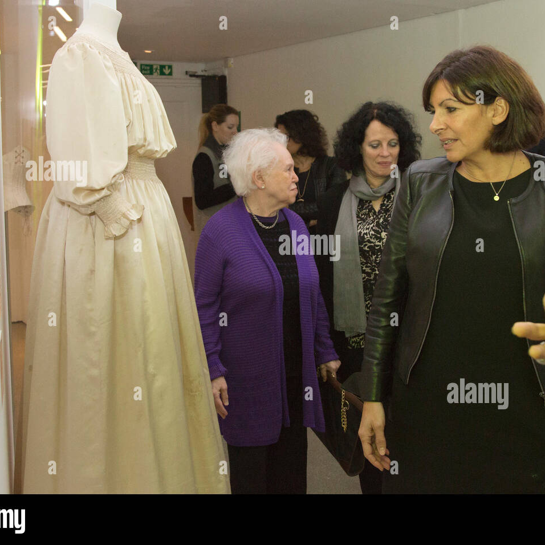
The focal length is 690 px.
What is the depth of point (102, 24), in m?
2.008
